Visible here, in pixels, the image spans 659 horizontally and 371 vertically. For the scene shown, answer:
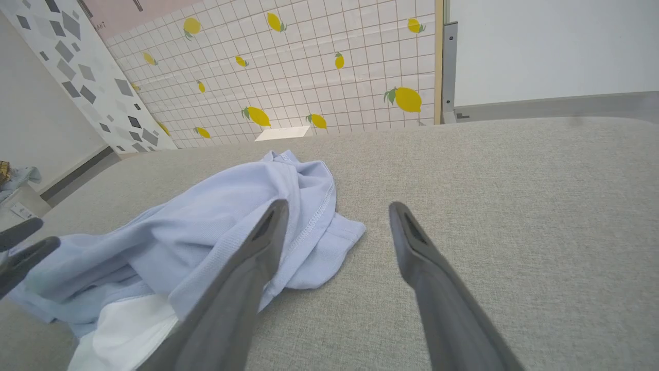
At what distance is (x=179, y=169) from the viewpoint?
440 millimetres

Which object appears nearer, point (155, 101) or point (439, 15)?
point (439, 15)

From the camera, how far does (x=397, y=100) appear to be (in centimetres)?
77.7

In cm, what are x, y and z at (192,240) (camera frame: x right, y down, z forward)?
(-9.8, 4.1, 18.3)

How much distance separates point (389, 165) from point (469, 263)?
0.147 meters

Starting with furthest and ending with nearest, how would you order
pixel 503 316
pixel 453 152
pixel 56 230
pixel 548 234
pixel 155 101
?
pixel 155 101 > pixel 56 230 > pixel 453 152 > pixel 548 234 > pixel 503 316

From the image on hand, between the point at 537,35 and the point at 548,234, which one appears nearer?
the point at 548,234

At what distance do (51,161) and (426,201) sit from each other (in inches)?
83.12

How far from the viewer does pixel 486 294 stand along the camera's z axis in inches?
7.05

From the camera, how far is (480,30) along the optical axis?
29.05 inches

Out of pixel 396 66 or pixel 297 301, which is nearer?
pixel 297 301

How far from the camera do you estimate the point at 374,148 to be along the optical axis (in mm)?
349

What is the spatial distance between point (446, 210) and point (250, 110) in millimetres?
883

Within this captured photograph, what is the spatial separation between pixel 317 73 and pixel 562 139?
66.5 centimetres

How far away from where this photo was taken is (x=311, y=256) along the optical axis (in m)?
0.216

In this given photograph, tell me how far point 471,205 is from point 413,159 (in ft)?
0.304

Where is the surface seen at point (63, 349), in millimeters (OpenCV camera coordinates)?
(-246, 154, 218)

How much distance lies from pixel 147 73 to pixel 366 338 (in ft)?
4.011

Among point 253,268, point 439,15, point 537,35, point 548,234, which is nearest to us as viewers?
point 253,268

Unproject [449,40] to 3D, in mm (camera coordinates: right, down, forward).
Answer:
(366, -435, 757)

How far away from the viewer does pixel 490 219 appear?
0.738ft

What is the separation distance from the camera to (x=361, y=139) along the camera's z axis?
14.77 inches

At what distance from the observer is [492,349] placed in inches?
2.10
